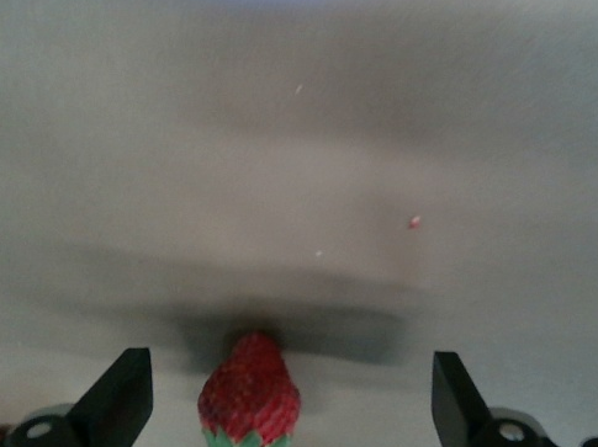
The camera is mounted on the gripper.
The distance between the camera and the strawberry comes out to 14 cm.
